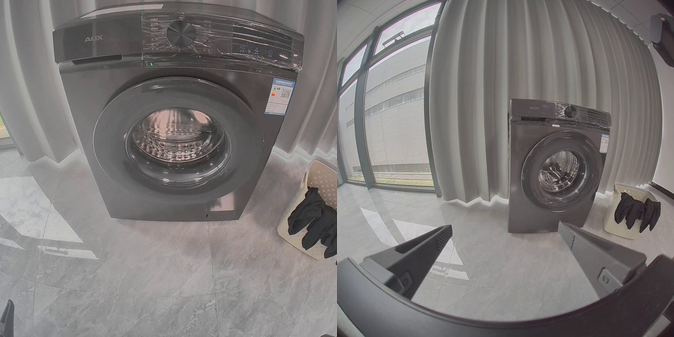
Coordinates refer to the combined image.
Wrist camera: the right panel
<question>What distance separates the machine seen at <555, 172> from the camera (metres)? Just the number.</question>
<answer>0.679</answer>
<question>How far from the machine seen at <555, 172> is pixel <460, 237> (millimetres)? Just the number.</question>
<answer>784</answer>
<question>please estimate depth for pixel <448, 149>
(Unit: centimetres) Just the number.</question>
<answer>94.7</answer>
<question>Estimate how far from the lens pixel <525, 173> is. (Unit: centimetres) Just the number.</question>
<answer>55.5</answer>
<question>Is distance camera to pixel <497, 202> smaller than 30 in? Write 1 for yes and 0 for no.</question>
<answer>0</answer>
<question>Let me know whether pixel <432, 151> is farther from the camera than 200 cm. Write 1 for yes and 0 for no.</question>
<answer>0</answer>
